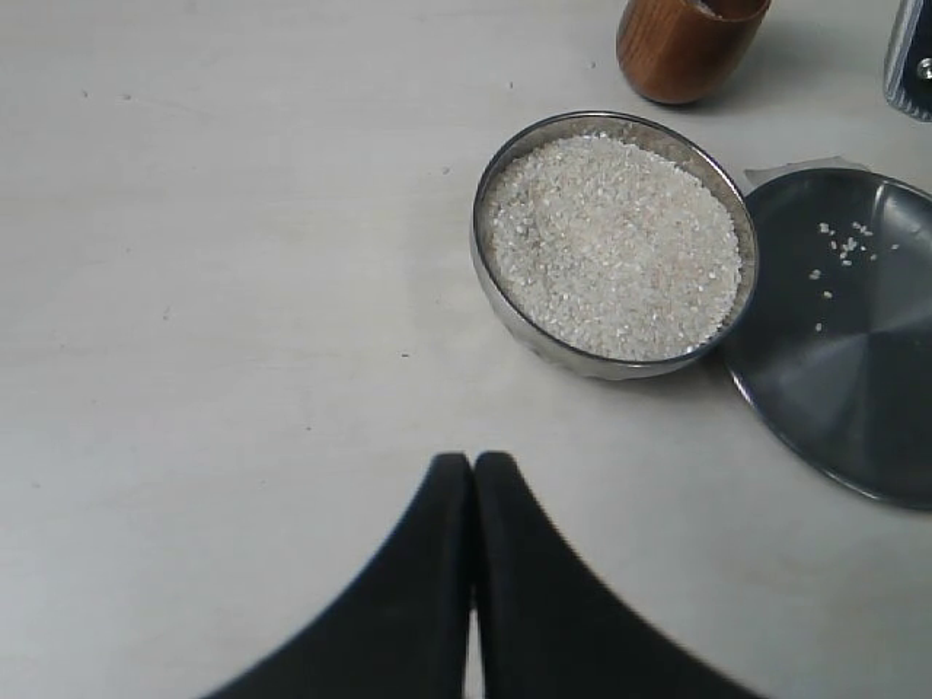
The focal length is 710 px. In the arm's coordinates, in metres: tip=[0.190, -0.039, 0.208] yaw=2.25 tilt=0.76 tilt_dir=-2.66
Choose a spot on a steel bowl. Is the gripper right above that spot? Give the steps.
Steel bowl: pixel (651, 137)
Spot straight below the gripper: (377, 573)
Error right in the image ~ 0.127 m
Error up in the image ~ 0.210 m
Image right, in the arm's axes = (cos(yaw), sin(yaw)) = (cos(2.25), sin(2.25)) = (-0.628, 0.778)
Image up, in the arm's axes = (-sin(yaw), cos(yaw)) = (-0.778, -0.628)
Move = error right * image right + error up * image up = 0.127 * (-0.628, 0.778) + 0.210 * (-0.778, -0.628) = (-0.243, -0.033) m
Target = tip + move = (0.190, -0.039) + (-0.243, -0.033) = (-0.053, -0.072) m
Distance to move = sqrt((-0.243)**2 + (-0.033)**2) = 0.245 m
Lined up (within 0.02 m)? 0.245 >= 0.02, so no
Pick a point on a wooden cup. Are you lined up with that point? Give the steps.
Wooden cup: pixel (680, 47)
Spot straight below the gripper: (377, 573)
Error right in the image ~ 0.153 m
Error up in the image ~ 0.277 m
Image right, in the arm's axes = (cos(yaw), sin(yaw)) = (cos(2.25), sin(2.25)) = (-0.628, 0.778)
Image up, in the arm's axes = (-sin(yaw), cos(yaw)) = (-0.778, -0.628)
Move = error right * image right + error up * image up = 0.153 * (-0.628, 0.778) + 0.277 * (-0.778, -0.628) = (-0.312, -0.055) m
Target = tip + move = (0.190, -0.039) + (-0.312, -0.055) = (-0.122, -0.094) m
Distance to move = sqrt((-0.312)**2 + (-0.055)**2) = 0.317 m
Lined up (within 0.02 m)? 0.317 >= 0.02, so no
